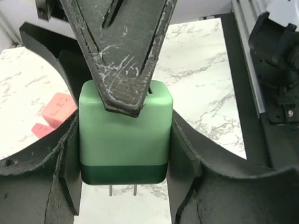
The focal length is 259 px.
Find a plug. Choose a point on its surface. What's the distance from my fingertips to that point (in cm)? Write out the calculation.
Where the fingertips would meet: at (126, 114), depth ≈ 14.9 cm
Plug: at (124, 130), depth ≈ 10.7 cm
Forward = object depth − fingertip depth = 10.7 − 14.9 = -4.2 cm
Right of the fingertips ≈ 0.0 cm
Down from the fingertips ≈ 0.2 cm
Total distance = √(forward² + right² + down²) = √((-4.2)² + 0.0² + 0.2²) = 4.2 cm
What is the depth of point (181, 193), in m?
0.091
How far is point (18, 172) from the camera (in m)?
0.060
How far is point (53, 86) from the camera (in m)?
0.678
